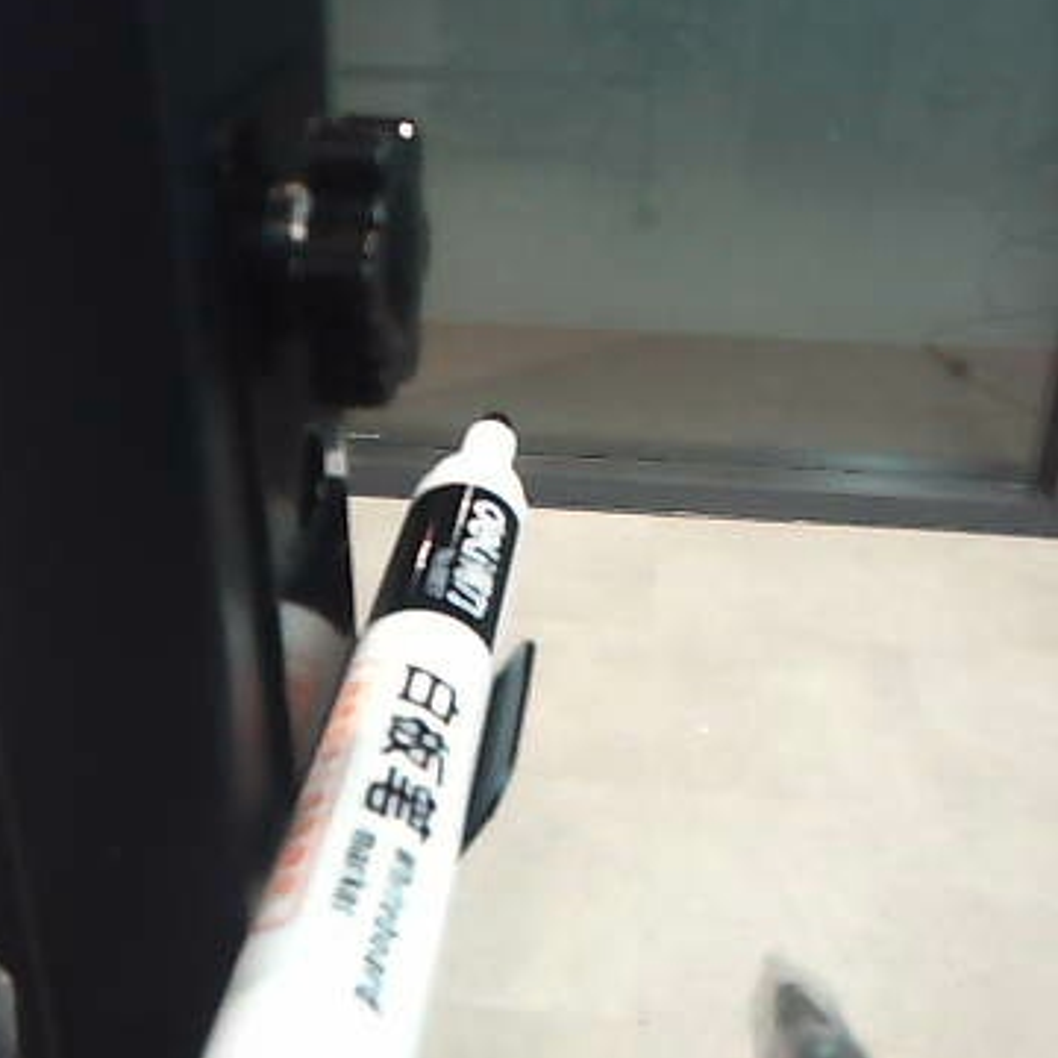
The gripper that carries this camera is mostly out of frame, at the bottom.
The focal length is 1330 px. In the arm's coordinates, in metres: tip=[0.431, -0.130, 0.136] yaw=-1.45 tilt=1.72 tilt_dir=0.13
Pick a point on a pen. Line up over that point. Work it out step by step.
Pen: pixel (377, 850)
Going straight down, the gripper lands at: (388, 1009)
Error right in the image: about -0.003 m
Error up in the image: about 0.011 m
Image right, in the arm's axes = (cos(yaw), sin(yaw)) = (cos(-1.45), sin(-1.45)) = (0.121, -0.993)
Image up, in the arm's axes = (-sin(yaw), cos(yaw)) = (0.993, 0.121)
Move = error right * image right + error up * image up = -0.003 * (0.121, -0.993) + 0.011 * (0.993, 0.121) = (0.011, 0.004) m
New position = tip + move = (0.431, -0.130) + (0.011, 0.004) = (0.442, -0.126) m
Distance to move = sqrt(0.011^2 + 0.004^2) = 0.012 m
Lined up already (within 0.02 m)? 0.012 < 0.02, so yes
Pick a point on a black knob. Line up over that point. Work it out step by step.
Black knob: pixel (348, 254)
Going straight down, the gripper lands at: (388, 1009)
Error right in the image: about -0.004 m
Error up in the image: about 0.015 m
Image right, in the arm's axes = (cos(yaw), sin(yaw)) = (cos(-1.45), sin(-1.45)) = (0.121, -0.993)
Image up, in the arm's axes = (-sin(yaw), cos(yaw)) = (0.993, 0.121)
Move = error right * image right + error up * image up = -0.004 * (0.121, -0.993) + 0.015 * (0.993, 0.121) = (0.014, 0.006) m
New position = tip + move = (0.431, -0.130) + (0.014, 0.006) = (0.445, -0.124) m
Distance to move = sqrt(0.014^2 + 0.006^2) = 0.015 m
Lined up already (within 0.02 m)? 0.015 < 0.02, so yes
